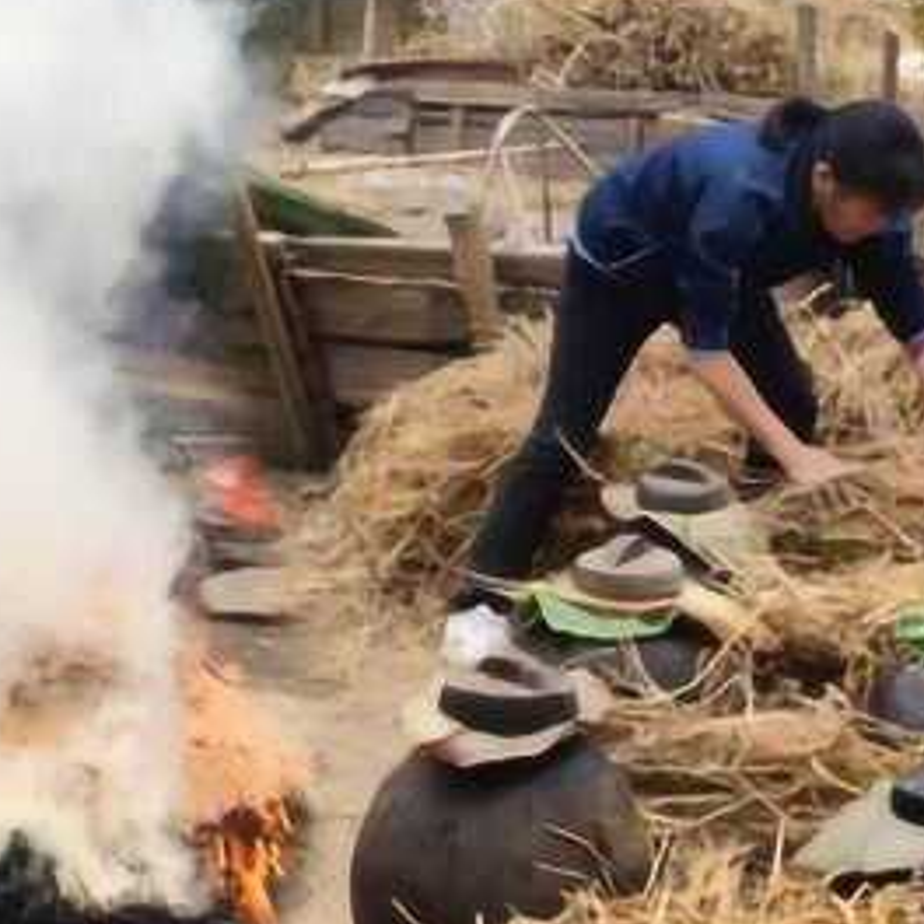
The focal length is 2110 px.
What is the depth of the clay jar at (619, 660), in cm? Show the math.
Edge pixels: (531, 649), (713, 650)
Real size ~ 35.9 cm
Apparent size = sqrt((713 - 531)**2 + (650 - 649)**2) = 182 px
Distance from the camera = focal length * real size / apparent size = 2110 * 35.9 / 182 = 416.2 cm
